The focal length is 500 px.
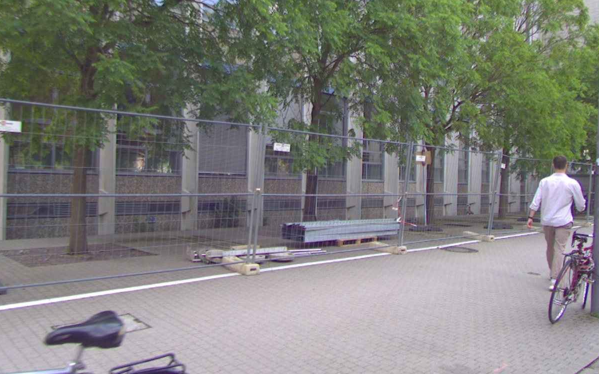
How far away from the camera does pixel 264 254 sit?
26.0 ft

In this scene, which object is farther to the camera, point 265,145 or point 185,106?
point 185,106

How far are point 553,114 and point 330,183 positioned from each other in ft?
28.7

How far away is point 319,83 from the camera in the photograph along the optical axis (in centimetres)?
1158

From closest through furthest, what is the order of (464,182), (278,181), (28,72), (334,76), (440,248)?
(28,72) < (334,76) < (440,248) < (278,181) < (464,182)

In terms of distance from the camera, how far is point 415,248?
9.78 metres

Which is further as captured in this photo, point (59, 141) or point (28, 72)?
point (59, 141)

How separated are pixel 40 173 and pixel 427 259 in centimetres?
989

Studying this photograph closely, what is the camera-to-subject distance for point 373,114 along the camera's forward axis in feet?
31.2

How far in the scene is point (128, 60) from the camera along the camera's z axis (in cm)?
611

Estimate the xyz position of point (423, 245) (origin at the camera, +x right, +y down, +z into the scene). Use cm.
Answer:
(249, 115, 1017)

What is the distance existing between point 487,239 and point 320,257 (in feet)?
17.0

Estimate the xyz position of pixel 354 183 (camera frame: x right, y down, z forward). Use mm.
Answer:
(2295, -145, 21129)

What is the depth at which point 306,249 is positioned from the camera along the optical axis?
867 cm

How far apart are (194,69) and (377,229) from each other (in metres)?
4.99

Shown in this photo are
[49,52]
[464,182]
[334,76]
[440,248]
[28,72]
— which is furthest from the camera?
[464,182]

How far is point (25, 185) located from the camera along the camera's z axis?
40.5 ft

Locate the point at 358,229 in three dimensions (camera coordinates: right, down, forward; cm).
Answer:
(118, 84, 1013)

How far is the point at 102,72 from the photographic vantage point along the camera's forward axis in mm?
5754

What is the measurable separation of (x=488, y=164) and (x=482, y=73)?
672 inches

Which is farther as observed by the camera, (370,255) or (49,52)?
(370,255)

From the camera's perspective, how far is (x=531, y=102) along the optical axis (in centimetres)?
1234

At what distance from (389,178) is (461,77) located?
31.6ft
